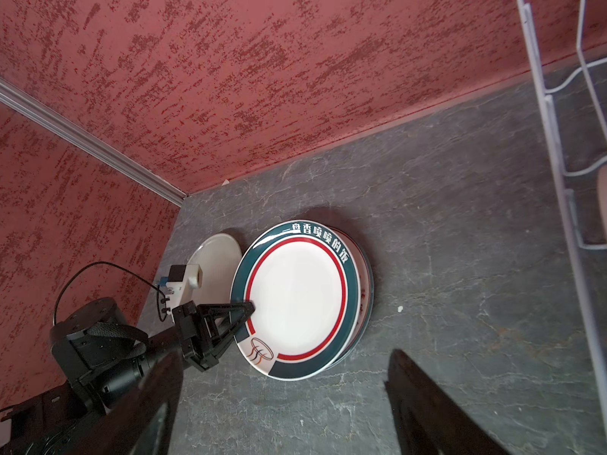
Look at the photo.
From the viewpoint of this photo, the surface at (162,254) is 0.778 m away.
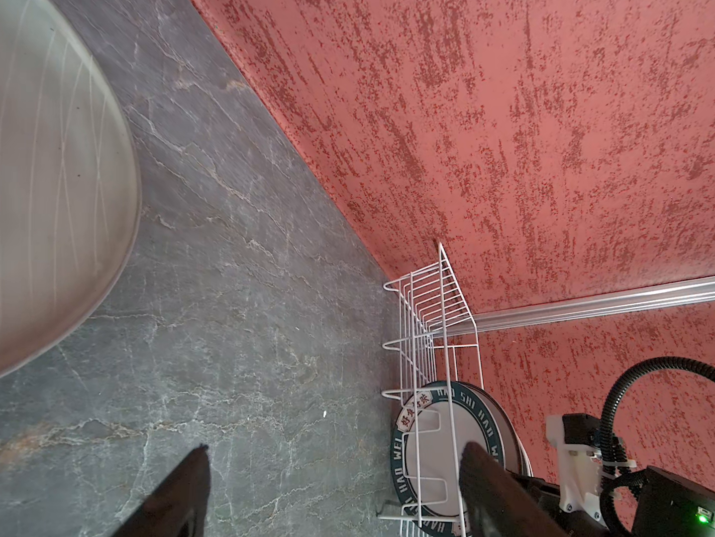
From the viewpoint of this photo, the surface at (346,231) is 0.534 m away.
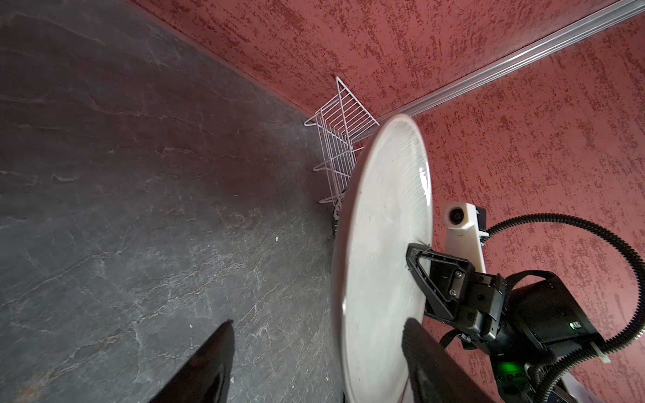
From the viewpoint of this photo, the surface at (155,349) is 0.212 m away.
